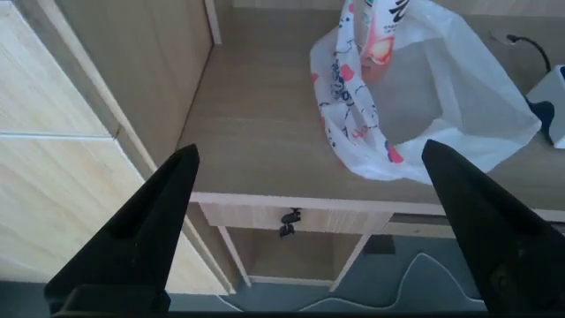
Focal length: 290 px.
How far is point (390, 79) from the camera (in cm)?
48.4
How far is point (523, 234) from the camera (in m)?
0.081
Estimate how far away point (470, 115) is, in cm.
41.7
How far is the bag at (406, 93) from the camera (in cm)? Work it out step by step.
Physical span ~ 26.3 cm
Edge pixels: (332, 147), (480, 40)
Apparent span = sqrt((480 - 332)**2 + (147 - 40)**2) = 183 px
Distance from the camera = focal length * physical span / apparent span = 290 * 26.3 / 183 = 41.7 cm
